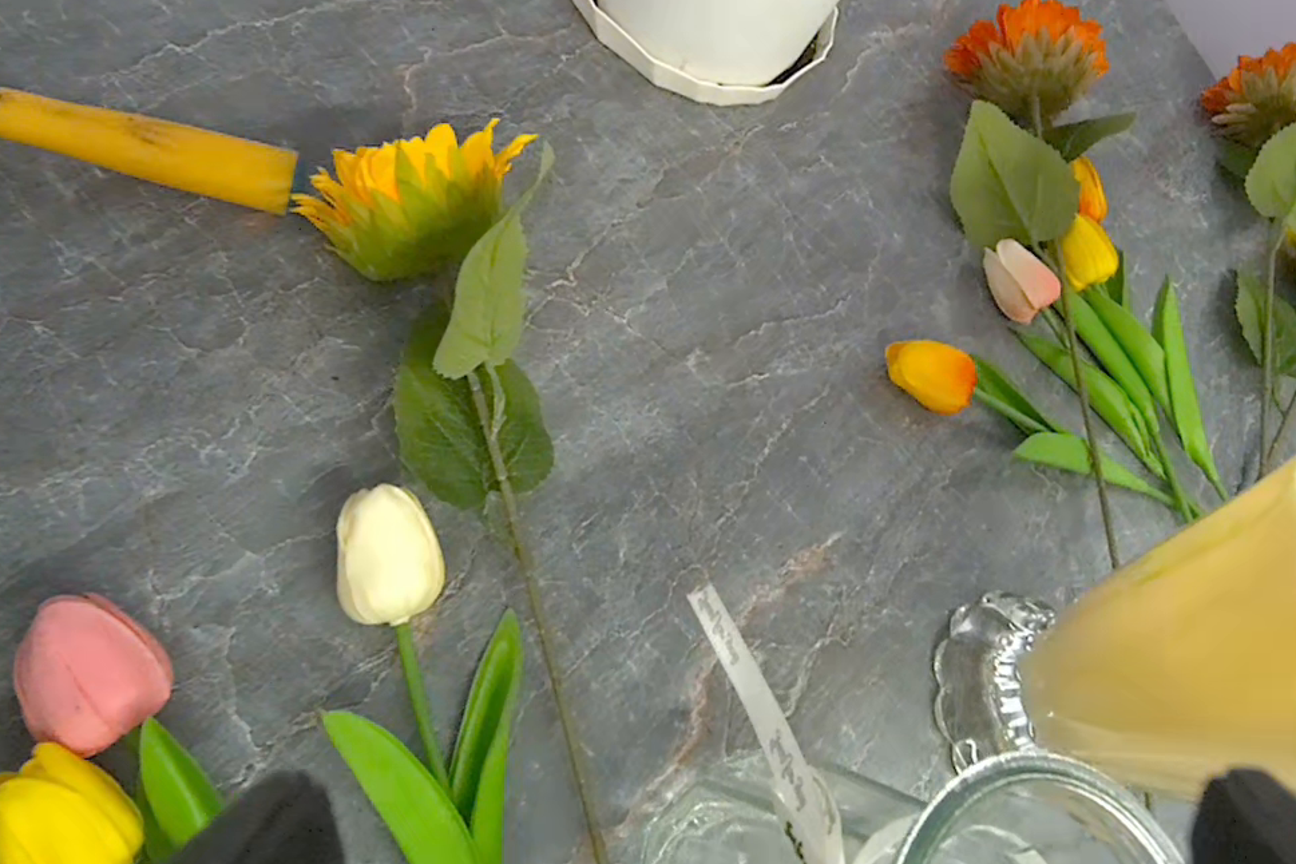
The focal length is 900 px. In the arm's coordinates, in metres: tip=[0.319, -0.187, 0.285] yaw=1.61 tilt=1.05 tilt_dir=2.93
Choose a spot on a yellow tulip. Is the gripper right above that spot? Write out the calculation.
Yellow tulip: at (46, 817)
Where the gripper would land: (449, 856)
Error right in the image ≈ -0.111 m
Error up in the image ≈ 0.008 m
Image right, in the arm's axes = (cos(yaw), sin(yaw)) = (cos(1.61), sin(1.61)) = (-0.039, 0.999)
Image up, in the arm's axes = (-sin(yaw), cos(yaw)) = (-0.999, -0.039)
Move = error right × image right + error up × image up = -0.111 × (-0.039, 0.999) + 0.008 × (-0.999, -0.039) = (-0.004, -0.111) m
Goal = tip + move = (0.319, -0.187) + (-0.004, -0.111) = (0.315, -0.298) m
Distance to move = √((-0.004)² + (-0.111)²) = 0.111 m
Lined up (within 0.02 m)? 0.111 ≥ 0.02, so no
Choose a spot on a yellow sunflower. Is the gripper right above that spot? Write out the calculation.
Yellow sunflower: at (403, 205)
Where the gripper would land: (449, 856)
Error right in the image ≈ -0.052 m
Error up in the image ≈ 0.199 m
Image right, in the arm's axes = (cos(yaw), sin(yaw)) = (cos(1.61), sin(1.61)) = (-0.039, 0.999)
Image up, in the arm's axes = (-sin(yaw), cos(yaw)) = (-0.999, -0.039)
Move = error right × image right + error up × image up = -0.052 × (-0.039, 0.999) + 0.199 × (-0.999, -0.039) = (-0.197, -0.060) m
Goal = tip + move = (0.319, -0.187) + (-0.197, -0.060) = (0.122, -0.247) m
Distance to move = √((-0.197)² + (-0.060)²) = 0.206 m
Lined up (within 0.02 m)? 0.206 ≥ 0.02, so no
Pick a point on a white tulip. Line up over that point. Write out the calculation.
White tulip: at (384, 534)
Where the gripper would land: (449, 856)
Error right in the image ≈ -0.037 m
Error up in the image ≈ 0.091 m
Image right, in the arm's axes = (cos(yaw), sin(yaw)) = (cos(1.61), sin(1.61)) = (-0.039, 0.999)
Image up, in the arm's axes = (-sin(yaw), cos(yaw)) = (-0.999, -0.039)
Move = error right × image right + error up × image up = -0.037 × (-0.039, 0.999) + 0.091 × (-0.999, -0.039) = (-0.089, -0.041) m
Goal = tip + move = (0.319, -0.187) + (-0.089, -0.041) = (0.230, -0.228) m
Distance to move = √((-0.089)² + (-0.041)²) = 0.098 m
Already lined up (within 0.02 m)? 0.098 ≥ 0.02, so no
